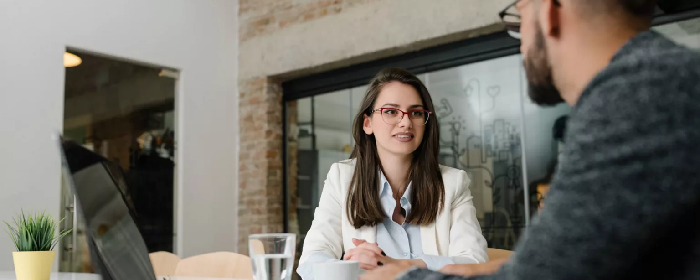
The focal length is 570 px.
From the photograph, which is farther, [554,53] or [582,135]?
[554,53]

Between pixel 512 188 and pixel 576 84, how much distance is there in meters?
2.88

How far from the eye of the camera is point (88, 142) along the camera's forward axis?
3.90 m

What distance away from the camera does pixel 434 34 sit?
145 inches

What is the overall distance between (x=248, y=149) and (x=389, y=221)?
3.02m

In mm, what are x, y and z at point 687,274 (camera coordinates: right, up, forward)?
(302, -121, 509)

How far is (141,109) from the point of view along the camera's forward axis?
4285 mm

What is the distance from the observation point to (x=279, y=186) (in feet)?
15.4

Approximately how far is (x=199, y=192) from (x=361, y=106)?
277cm

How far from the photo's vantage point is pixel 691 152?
19.1 inches

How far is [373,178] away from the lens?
200 centimetres

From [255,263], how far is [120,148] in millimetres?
3524

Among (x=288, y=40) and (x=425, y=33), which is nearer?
(x=425, y=33)

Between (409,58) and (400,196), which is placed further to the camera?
(409,58)

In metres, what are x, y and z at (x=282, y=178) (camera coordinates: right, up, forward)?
(-0.56, -0.33, 4.76)

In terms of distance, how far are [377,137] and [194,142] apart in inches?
112

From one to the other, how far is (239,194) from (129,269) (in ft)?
13.2

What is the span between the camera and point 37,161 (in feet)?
11.9

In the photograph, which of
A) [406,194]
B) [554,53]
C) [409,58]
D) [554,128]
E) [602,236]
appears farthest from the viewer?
[409,58]

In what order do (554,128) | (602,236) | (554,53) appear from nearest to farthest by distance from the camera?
(602,236)
(554,53)
(554,128)

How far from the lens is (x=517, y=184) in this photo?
11.1 ft

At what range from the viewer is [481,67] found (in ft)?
12.0

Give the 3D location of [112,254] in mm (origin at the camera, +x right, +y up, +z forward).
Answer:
(-342, -165, 819)
